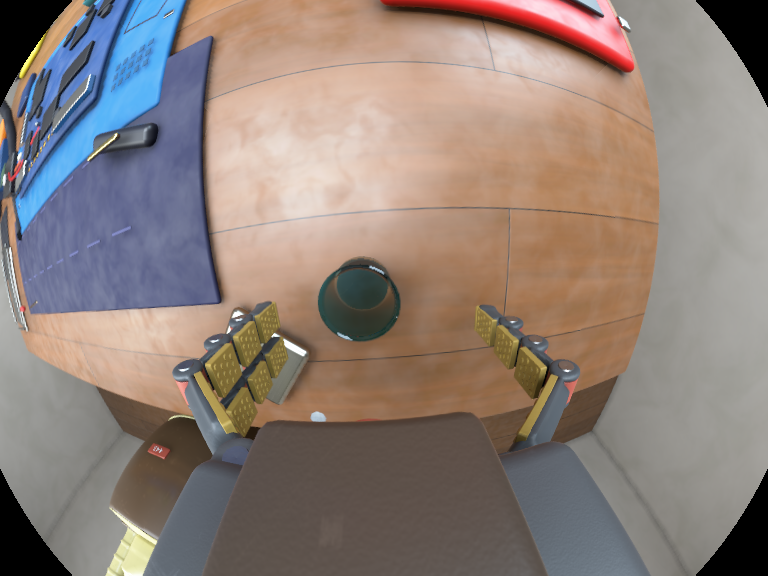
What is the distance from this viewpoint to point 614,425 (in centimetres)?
122.8

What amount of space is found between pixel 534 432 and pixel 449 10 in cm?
33.2

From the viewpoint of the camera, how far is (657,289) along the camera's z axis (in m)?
0.96

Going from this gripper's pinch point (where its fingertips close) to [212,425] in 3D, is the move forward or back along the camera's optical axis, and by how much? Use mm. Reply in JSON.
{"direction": "back", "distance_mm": 112}

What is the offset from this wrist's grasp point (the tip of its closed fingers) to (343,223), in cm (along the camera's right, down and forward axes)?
(-3.0, -7.9, 4.0)

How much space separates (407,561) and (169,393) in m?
0.43

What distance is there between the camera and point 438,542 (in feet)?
0.04

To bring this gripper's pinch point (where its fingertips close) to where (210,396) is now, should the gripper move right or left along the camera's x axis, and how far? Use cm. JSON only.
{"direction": "left", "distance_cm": 5.4}

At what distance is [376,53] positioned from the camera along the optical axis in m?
0.16

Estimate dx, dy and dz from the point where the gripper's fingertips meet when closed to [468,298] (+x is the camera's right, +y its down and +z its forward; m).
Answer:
(0.083, -0.015, 0.063)

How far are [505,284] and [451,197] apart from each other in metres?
0.10

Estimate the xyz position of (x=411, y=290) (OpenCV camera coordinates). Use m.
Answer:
(0.024, 0.002, 0.226)

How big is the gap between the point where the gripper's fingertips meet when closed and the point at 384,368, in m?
0.10

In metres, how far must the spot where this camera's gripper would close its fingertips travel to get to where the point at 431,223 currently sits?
0.10

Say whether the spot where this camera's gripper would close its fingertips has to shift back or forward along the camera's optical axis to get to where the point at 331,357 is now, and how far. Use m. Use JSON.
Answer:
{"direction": "forward", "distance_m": 0.078}

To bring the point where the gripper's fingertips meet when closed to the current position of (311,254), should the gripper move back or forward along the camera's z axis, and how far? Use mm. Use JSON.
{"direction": "forward", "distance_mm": 47}

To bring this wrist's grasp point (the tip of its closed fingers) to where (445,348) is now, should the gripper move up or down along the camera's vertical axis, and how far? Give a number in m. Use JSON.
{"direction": "down", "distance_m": 0.036}

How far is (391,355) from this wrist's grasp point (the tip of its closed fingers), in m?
0.09

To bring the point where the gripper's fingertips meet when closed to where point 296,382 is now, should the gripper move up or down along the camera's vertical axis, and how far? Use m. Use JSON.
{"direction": "down", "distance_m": 0.078}

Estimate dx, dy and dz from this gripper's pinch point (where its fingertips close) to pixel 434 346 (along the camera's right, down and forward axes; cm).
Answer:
(5.4, 3.3, 7.8)
